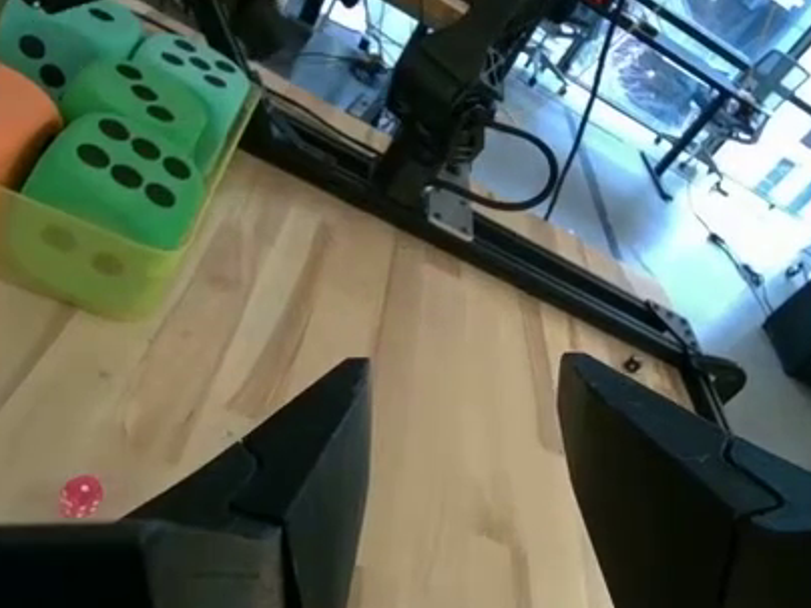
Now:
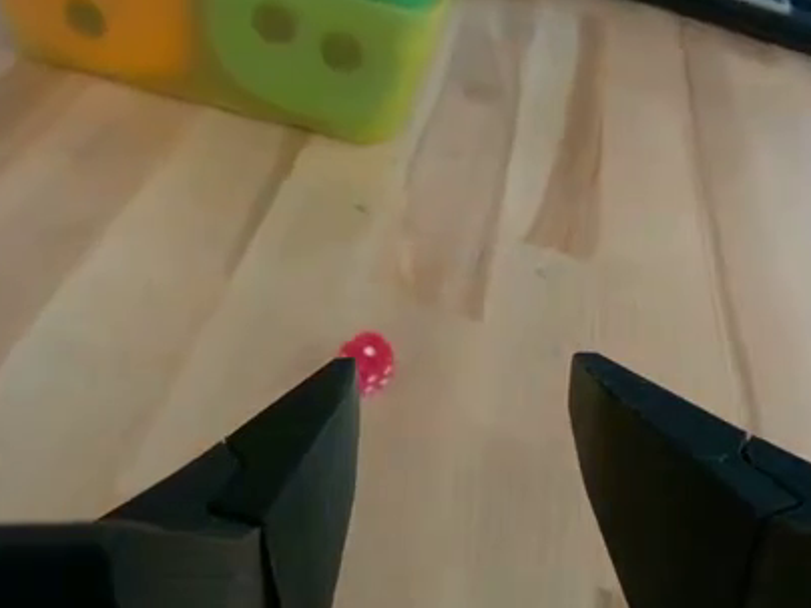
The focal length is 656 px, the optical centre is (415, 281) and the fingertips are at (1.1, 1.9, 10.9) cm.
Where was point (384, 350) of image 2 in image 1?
[95, 487]
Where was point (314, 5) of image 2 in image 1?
[90, 235]
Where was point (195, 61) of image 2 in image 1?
out of view
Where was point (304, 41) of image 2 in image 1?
[79, 253]
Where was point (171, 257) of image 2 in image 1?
out of view
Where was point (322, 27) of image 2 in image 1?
[94, 248]
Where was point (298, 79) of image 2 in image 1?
[71, 274]
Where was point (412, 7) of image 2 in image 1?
[163, 248]
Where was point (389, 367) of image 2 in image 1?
[96, 500]
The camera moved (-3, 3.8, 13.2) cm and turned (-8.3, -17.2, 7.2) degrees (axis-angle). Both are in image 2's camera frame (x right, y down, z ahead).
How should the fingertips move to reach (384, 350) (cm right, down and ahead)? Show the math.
In image 1: (95, 487)
Lens distortion: small
Without the rotation = (95, 487) rotated by (8.3, 17.2, -7.2) degrees = (338, 395)
Parallax in x = 338 - 384 = -46 px
Pixels from centre = 338 - 415 = -77 px
Depth = (focal length * move right - pixels from centre * move ahead) / parallax = (656 * (-3) - (-77) * 13.2) / (-46) = (-1968 - (-1016.4)) / (-46) = -951.6 / (-46) = 20.7 cm
Right of the camera = (x - centre x) * depth / focal length = (384 - 415) * 20.7 / 656 = -1.0 cm
Down from the camera = (y - centre y) * depth / focal length = (350 - 281) * 20.7 / 656 = 2.2 cm
From the fingertips = (right, down, depth) - fingertips = (-1.0, 2.2, 20.7) - (1.1, 1.9, 10.9) = (-2.1, 0.3, 9.8) cm
Is that point where the fingertips would close? no
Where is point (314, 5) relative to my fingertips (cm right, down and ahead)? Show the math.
In image 1: (90, 235)
Lens distortion: small
Without the rotation = (90, 235) rotated by (8.3, 17.2, -7.2) degrees = (297, 173)
Parallax in y = 173 - 5 = 168 px
Pixels from centre = 173 - 281 = -108 px
Depth = (focal length * move down - pixels from centre * move ahead) / parallax = (656 * 3.8 - (-108) * 13.2) / 168 = (2492.8 - (-1425.6)) / 168 = 3918.4 / 168 = 23.3 cm
Right of the camera = (x - centre x) * depth / focal length = (314 - 415) * 23.3 / 656 = -3.6 cm
Down from the camera = (y - centre y) * depth / focal length = (5 - 281) * 23.3 / 656 = -9.8 cm
From the fingertips = (right, down, depth) - fingertips = (-3.6, -9.8, 23.3) - (1.1, 1.9, 10.9) = (-4.7, -11.7, 12.4) cm
Is that point where the fingertips would close? no
